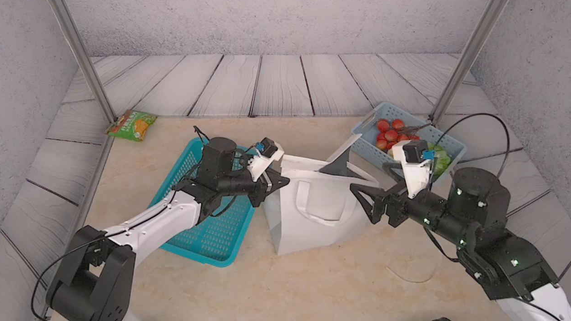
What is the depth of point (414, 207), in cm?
56.7
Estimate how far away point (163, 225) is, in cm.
54.1
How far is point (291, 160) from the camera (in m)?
0.77
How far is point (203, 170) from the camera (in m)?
0.68
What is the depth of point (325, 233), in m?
0.83
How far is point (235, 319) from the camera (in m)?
0.81
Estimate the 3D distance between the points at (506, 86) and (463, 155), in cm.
21.9
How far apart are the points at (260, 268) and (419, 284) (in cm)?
39.9
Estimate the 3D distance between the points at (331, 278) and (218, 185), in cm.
41.6
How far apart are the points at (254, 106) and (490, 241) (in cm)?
86.9
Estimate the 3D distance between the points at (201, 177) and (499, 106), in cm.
85.3
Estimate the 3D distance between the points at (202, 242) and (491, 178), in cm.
69.4
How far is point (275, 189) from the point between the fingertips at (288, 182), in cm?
3.8
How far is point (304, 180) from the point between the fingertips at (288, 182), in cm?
3.9
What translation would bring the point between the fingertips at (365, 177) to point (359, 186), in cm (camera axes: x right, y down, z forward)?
-2.7, 1.0, -4.9
